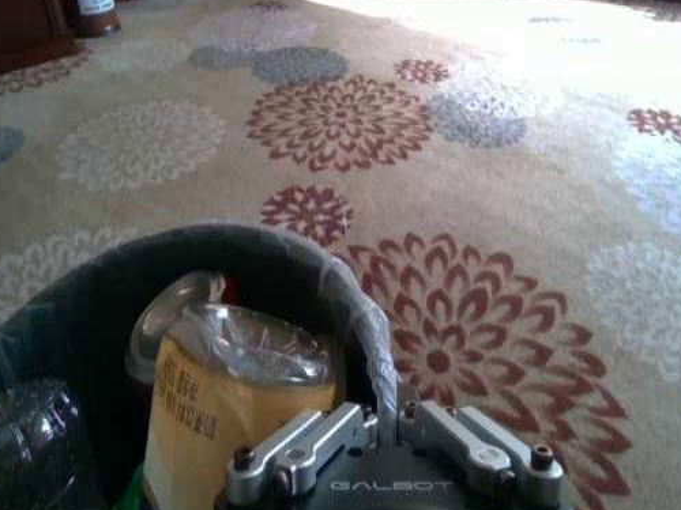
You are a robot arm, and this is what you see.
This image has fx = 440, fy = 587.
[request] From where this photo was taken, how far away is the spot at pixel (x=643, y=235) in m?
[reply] approximately 0.96 m
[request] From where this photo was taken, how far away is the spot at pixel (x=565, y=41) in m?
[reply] approximately 1.91 m
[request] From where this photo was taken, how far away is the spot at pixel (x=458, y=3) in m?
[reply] approximately 2.34 m
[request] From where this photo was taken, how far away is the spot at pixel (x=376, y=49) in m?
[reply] approximately 1.81 m
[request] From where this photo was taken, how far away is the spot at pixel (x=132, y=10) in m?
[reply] approximately 2.17 m
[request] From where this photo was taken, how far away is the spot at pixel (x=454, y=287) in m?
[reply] approximately 0.85 m
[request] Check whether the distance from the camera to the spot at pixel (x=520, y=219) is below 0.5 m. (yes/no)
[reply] no
